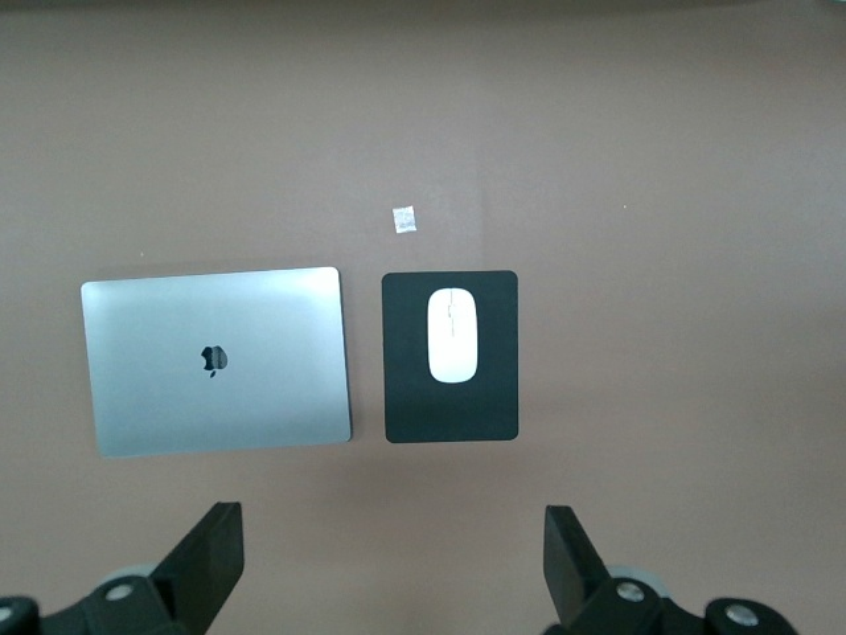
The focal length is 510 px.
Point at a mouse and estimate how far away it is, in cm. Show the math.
Position in the image: (451, 316)
Edges: (452, 289), (452, 382)
Apparent size = 382 - 289 = 93 px
Actual size ≈ 11.4 cm
Depth = focal length * actual size / apparent size = 510 * 11.4 / 93 = 62.5 cm
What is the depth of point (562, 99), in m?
0.60
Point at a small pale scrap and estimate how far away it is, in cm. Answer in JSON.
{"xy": [403, 214], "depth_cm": 60.9}
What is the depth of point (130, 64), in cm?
58.9
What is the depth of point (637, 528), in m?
0.64
